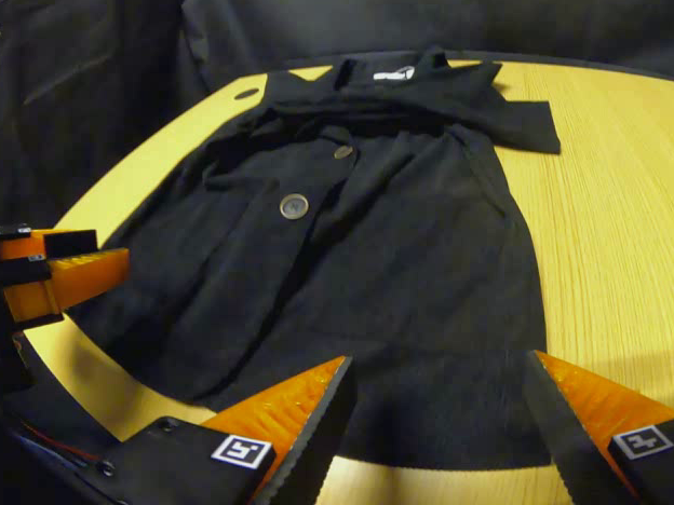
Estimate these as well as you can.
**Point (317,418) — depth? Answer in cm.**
Around 10.3 cm.

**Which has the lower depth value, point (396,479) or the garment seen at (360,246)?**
Point (396,479).

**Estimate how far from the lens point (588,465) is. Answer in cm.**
Around 5.8 cm.

